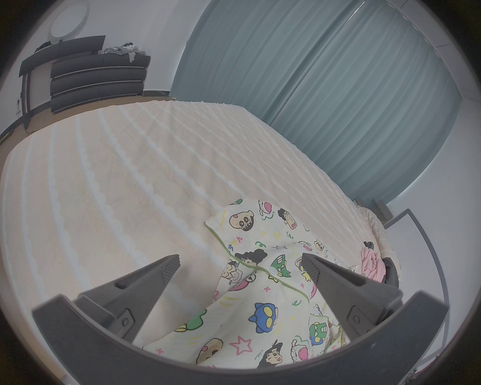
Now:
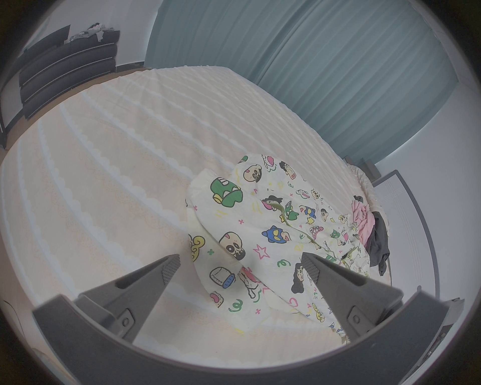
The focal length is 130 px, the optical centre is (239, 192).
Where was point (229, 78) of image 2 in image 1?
[242, 117]
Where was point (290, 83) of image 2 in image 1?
[301, 124]
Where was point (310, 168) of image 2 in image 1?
[316, 215]
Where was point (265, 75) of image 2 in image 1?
[279, 114]
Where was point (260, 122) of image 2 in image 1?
[266, 163]
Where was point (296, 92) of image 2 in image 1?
[307, 133]
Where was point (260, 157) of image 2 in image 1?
[256, 203]
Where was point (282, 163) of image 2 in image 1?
[281, 211]
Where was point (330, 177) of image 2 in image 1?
[338, 223]
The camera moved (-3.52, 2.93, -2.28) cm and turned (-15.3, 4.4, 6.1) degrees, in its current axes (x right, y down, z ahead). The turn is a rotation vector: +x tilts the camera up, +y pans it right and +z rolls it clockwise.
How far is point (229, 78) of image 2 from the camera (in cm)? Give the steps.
Same point in image 1: (242, 117)
Lens distortion: too large to triangulate
Depth ≈ 64.2 cm
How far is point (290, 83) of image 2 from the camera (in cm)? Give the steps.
Same point in image 1: (301, 124)
Lens distortion: too large to triangulate
Depth ≈ 96.1 cm
